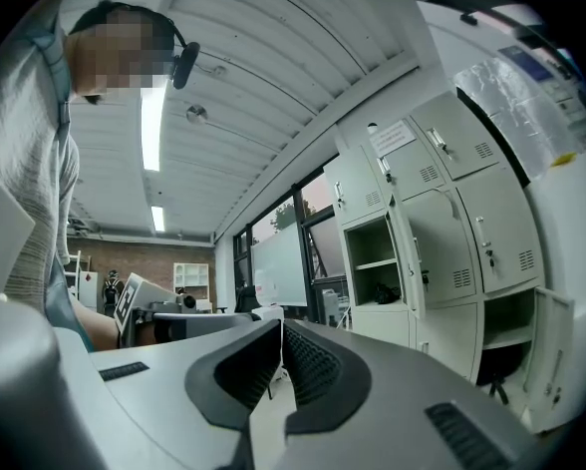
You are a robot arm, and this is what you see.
- How far does the spot at [247, 177] sit from the spot at [184, 264]? (Unit: metres) Roughly is fine.
- 3.4 m
- How far does the spot at [327, 271] sit from the spot at [144, 253]? (Unit: metres) Roughly is fine.
- 4.9 m
- How far does the spot at [270, 224] sit from the spot at [325, 344]? (Unit: metres) Roughly is fine.
- 2.9 m
- Work out how far the spot at [373, 137] is from the camera's viewpoint. (Unit: metres) Roughly is fine.
- 0.7 m
- Tell me if the spot at [325, 344] is beyond 0.12 m from the camera.
- No
